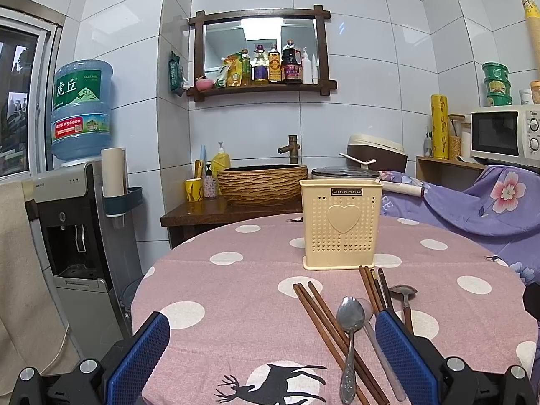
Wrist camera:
whats closer to the camera the cream perforated utensil holder or the basin
In the depth comparison of the cream perforated utensil holder and the basin, the closer one is the cream perforated utensil holder.
Planning a pinch grasp on the cream perforated utensil holder: how wide is it? A rough figure will do.
The cream perforated utensil holder is roughly 131 millimeters across.
